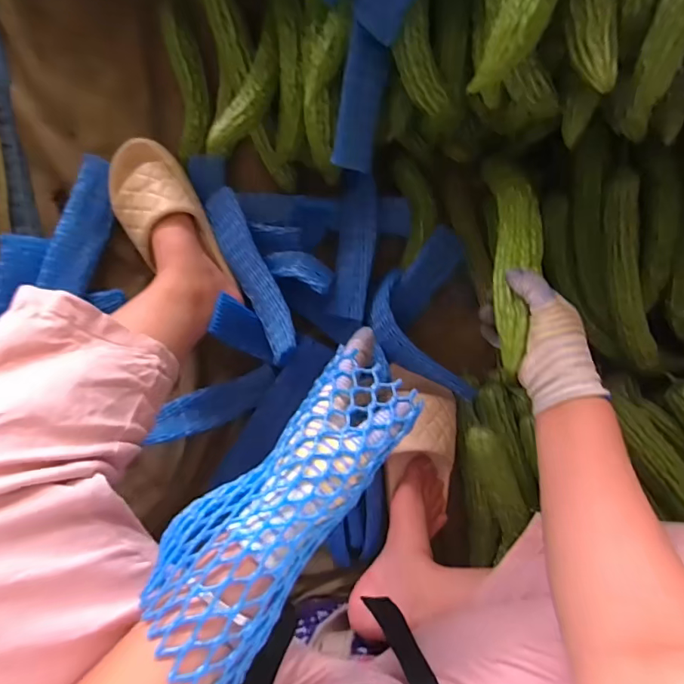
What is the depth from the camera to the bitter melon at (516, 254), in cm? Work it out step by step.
Opposite edges: (497, 158), (515, 376)
True size parallel to the image plane ≈ 22.7 cm
Apparent size = sqrt((515 - 497)^2 + (376 - 158)^2) = 219 px
Focal length ≈ 460 px
Depth = focal length * true size / apparent size = 460 * 22.7 / 219 = 47.7 cm
